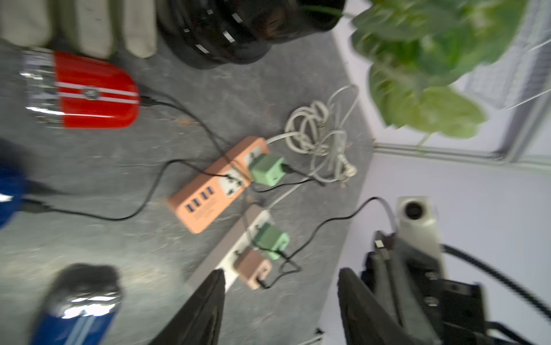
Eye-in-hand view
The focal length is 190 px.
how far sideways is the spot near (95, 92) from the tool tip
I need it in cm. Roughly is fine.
Left by 15 cm

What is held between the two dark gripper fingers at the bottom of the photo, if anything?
Nothing

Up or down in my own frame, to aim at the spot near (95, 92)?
Up

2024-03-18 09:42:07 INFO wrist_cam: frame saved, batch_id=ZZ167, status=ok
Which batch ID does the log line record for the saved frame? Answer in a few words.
ZZ167

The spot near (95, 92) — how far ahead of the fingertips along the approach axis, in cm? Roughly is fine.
~11 cm

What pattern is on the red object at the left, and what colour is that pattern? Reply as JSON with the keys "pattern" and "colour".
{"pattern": "stripes", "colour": "white"}

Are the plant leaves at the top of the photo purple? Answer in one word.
No

